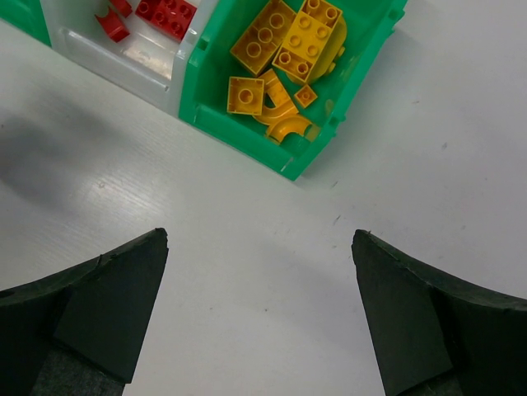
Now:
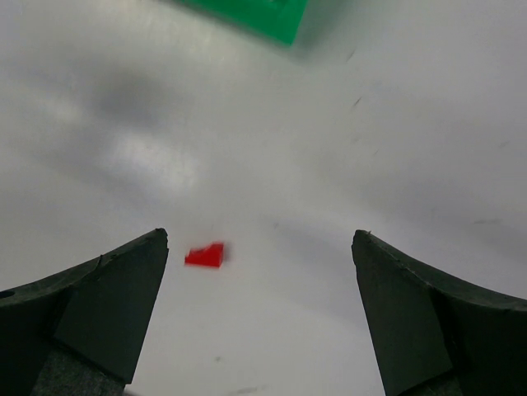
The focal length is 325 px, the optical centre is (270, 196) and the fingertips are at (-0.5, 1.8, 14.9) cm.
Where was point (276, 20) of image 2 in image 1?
[286, 164]
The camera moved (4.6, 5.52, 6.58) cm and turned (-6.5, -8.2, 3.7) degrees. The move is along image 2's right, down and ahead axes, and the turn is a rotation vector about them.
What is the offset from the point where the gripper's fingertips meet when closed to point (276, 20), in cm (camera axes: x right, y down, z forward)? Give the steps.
Match in image 1: (286, 164)
Lens distortion: small
With the camera's turn undone = (286, 164) rotated by (6.5, 8.2, -3.7) degrees = (331, 123)
Shift in y = 123 - 20 = 103 px
Pixels from centre = 123 - 196 = -73 px
Depth = (focal length * move down - pixels from centre * move ahead) / shift = (325 * 5.52 - (-73) * 6.58) / 103 = (1794 - (-480.34)) / 103 = 2274.34 / 103 = 22.1 cm
Right of the camera = (x - centre x) * depth / focal length = (276 - 270) * 22.1 / 325 = 0.4 cm
Down from the camera = (y - centre y) * depth / focal length = (20 - 196) * 22.1 / 325 = -12.0 cm
Offset = (right, down, depth) - fingertips = (0.4, -12.0, 22.1) - (-0.5, 1.8, 14.9) = (0.9, -13.8, 7.2) cm
Between the fingers? no
